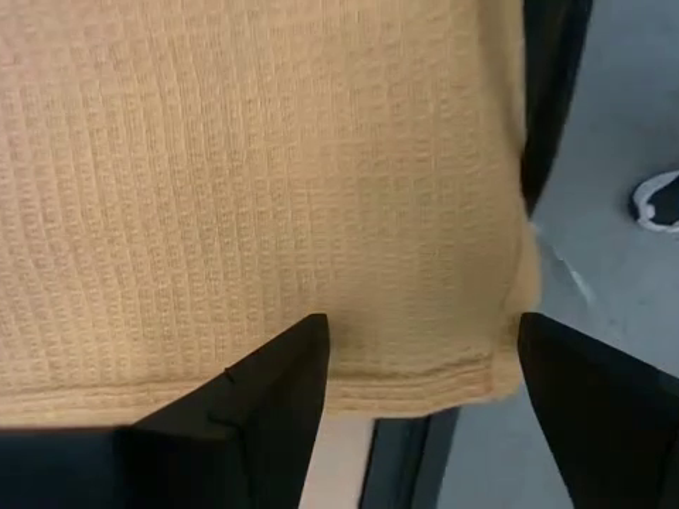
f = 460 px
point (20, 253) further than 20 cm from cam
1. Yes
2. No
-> 2. No
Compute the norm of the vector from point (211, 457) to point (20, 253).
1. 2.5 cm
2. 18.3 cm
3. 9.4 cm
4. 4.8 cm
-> 3. 9.4 cm
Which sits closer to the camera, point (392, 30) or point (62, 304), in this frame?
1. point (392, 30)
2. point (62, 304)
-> 1. point (392, 30)
